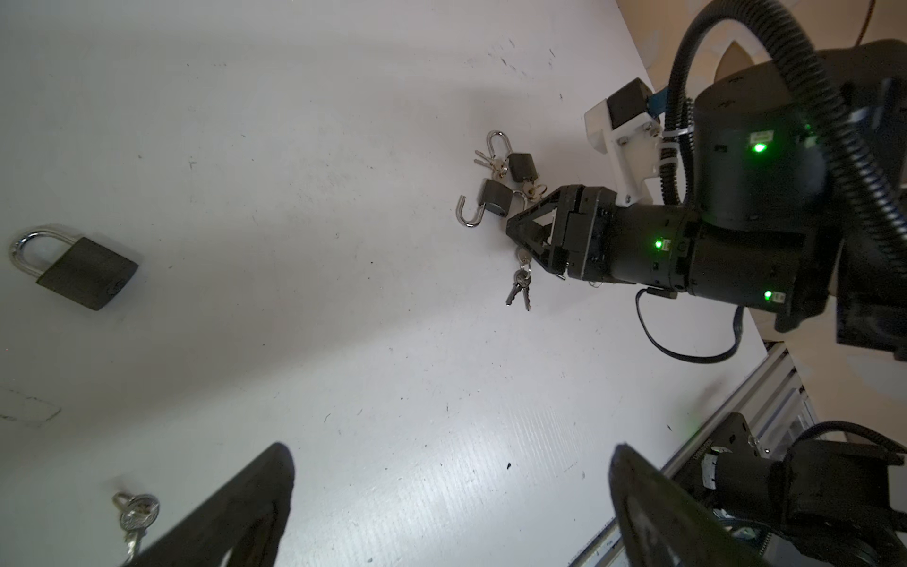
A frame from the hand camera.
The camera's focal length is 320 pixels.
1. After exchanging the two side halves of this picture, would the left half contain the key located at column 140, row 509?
No.
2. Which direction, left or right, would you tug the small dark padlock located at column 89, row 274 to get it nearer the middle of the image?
Right.
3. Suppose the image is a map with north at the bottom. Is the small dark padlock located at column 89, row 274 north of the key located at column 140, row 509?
No.
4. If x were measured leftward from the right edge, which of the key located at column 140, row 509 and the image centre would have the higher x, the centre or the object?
The object.
